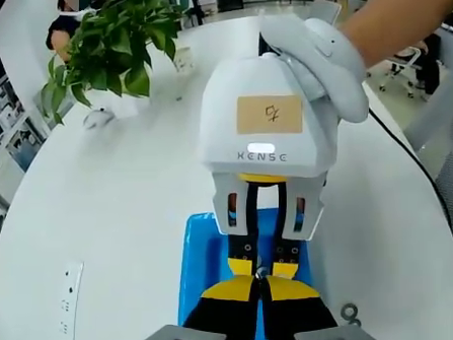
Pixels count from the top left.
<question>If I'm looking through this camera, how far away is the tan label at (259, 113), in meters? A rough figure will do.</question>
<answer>That's 0.08m.</answer>
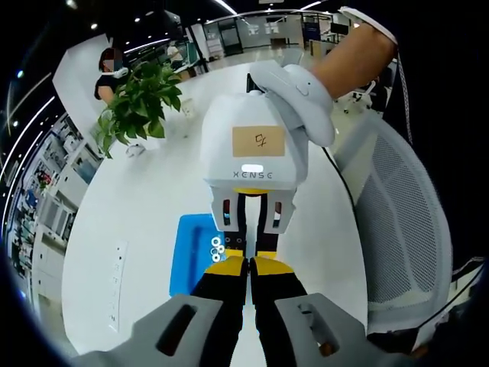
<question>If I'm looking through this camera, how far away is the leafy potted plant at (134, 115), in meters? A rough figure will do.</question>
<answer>That's 0.40m.</answer>
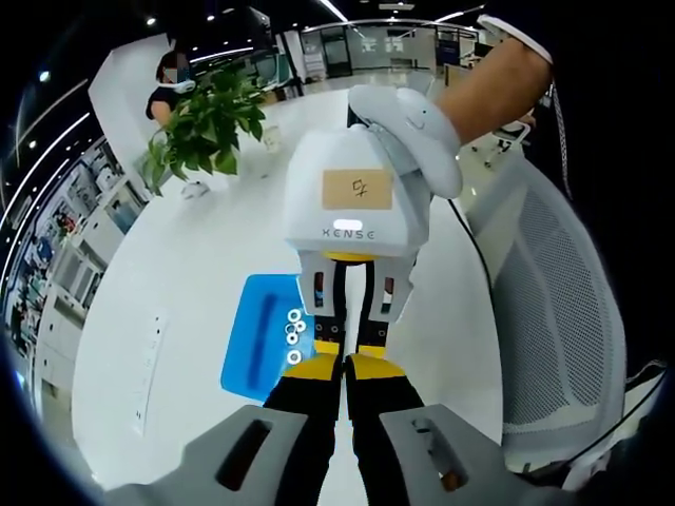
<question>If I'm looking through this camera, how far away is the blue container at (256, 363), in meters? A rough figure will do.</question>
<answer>That's 0.27m.</answer>
